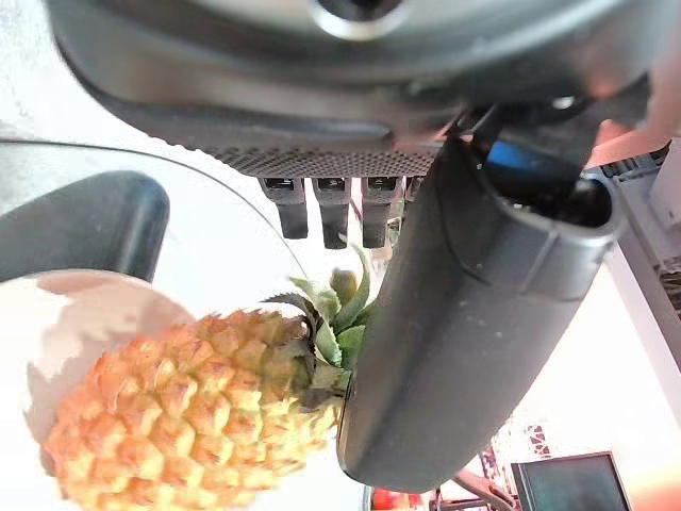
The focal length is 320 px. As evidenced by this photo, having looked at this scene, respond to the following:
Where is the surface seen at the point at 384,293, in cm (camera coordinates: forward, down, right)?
(7.5, 0.5, 0.7)

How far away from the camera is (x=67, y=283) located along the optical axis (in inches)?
5.98

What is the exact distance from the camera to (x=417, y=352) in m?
0.065

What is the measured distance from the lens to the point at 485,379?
0.213ft

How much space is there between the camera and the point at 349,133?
0.061 meters

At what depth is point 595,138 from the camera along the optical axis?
0.174 feet

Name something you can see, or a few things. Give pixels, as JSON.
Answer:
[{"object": "fruit", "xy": [181, 416]}]

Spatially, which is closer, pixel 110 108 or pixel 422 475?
pixel 110 108

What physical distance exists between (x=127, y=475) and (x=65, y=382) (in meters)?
0.052

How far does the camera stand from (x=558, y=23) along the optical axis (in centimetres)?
4.1

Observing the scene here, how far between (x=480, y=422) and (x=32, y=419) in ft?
0.569

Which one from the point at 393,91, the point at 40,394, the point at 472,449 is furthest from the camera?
the point at 40,394

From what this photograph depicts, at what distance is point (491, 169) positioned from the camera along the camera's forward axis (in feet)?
0.183

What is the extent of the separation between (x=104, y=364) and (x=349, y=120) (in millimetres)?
175

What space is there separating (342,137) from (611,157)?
5.4 cm

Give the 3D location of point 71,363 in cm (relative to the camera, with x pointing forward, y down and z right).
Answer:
(15.2, 4.4, -13.4)

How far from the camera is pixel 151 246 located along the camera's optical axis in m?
0.251

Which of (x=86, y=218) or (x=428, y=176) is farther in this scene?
(x=86, y=218)
